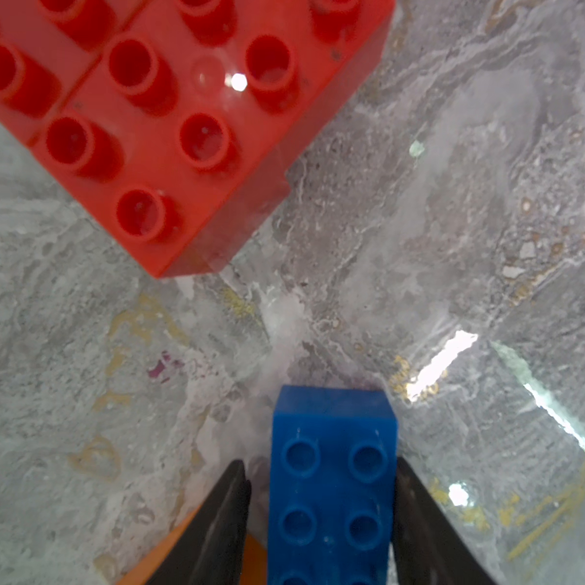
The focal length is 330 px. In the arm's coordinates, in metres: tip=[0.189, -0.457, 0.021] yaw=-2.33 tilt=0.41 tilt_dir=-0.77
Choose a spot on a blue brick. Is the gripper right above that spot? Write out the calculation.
Blue brick: pixel (333, 506)
Spot straight below the gripper: (319, 473)
Error right in the picture ~ 0.004 m
Error up in the picture ~ 0.001 m
Picture right, in the arm's axes = (cos(yaw), sin(yaw)) = (cos(-2.33), sin(-2.33)) = (-0.688, -0.725)
Picture up, in the arm's axes = (-sin(yaw), cos(yaw)) = (0.725, -0.688)
Move = error right * picture right + error up * picture up = 0.004 * (-0.688, -0.725) + 0.001 * (0.725, -0.688) = (-0.002, -0.004) m
Target = tip + move = (0.189, -0.457) + (-0.002, -0.004) = (0.187, -0.461) m
Distance to move = sqrt((-0.002)**2 + (-0.004)**2) = 0.004 m
Lined up (within 0.02 m)? 0.004 < 0.02, so yes
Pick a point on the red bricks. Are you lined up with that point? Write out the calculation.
Red bricks: pixel (167, 126)
Spot straight below the gripper: (319, 473)
Error right in the picture ~ -0.027 m
Error up in the picture ~ 0.079 m
Picture right, in the arm's axes = (cos(yaw), sin(yaw)) = (cos(-2.33), sin(-2.33)) = (-0.688, -0.725)
Picture up, in the arm's axes = (-sin(yaw), cos(yaw)) = (0.725, -0.688)
Move = error right * picture right + error up * picture up = -0.027 * (-0.688, -0.725) + 0.079 * (0.725, -0.688) = (0.076, -0.035) m
Target = tip + move = (0.189, -0.457) + (0.076, -0.035) = (0.265, -0.492) m
Distance to move = sqrt(0.076**2 + (-0.035)**2) = 0.084 m
Lined up (within 0.02 m)? 0.084 >= 0.02, so no
